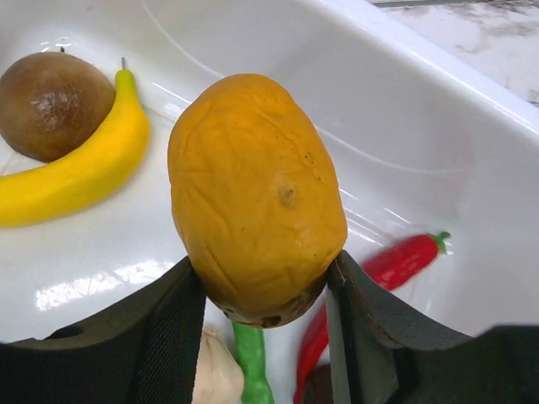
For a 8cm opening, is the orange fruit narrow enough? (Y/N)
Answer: Y
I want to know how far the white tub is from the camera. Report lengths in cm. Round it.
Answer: The camera depth at the white tub is 21cm.
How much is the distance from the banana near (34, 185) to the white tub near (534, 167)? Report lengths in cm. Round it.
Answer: The real-world distance between the banana and the white tub is approximately 29cm.
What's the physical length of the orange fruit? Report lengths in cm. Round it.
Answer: The longest side of the orange fruit is approximately 7cm.
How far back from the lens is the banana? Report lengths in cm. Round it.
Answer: The banana appears at a camera distance of 24cm.
